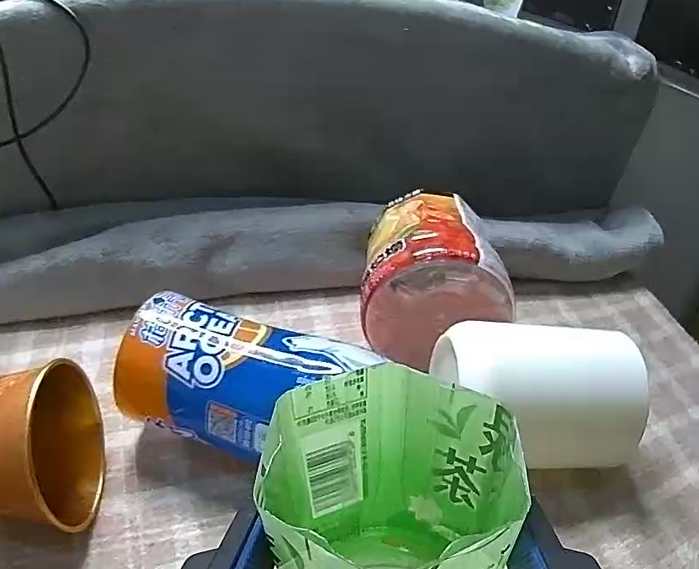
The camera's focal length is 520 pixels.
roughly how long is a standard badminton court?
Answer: About 13.4 metres
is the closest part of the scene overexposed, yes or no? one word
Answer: No
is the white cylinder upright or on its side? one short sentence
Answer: It's lying on its side.
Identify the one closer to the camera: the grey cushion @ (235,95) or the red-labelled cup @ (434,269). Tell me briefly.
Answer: The red-labelled cup, it seems.
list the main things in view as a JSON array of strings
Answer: ["green cup-shaped wrapper", "blue and orange container", "white cylinder", "container with red and yellow label", "orange-gold cup", "checked cloth", "grey fabric backrest", "black cable"]
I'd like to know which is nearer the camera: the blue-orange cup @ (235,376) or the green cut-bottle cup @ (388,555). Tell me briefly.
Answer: Should be the green cut-bottle cup.
